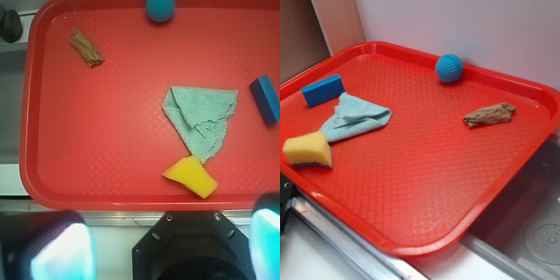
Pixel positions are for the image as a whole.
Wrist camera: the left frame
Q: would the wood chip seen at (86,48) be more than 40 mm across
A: Nope.
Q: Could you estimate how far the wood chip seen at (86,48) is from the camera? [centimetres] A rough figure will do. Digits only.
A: 29
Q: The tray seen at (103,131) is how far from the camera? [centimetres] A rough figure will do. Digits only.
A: 29
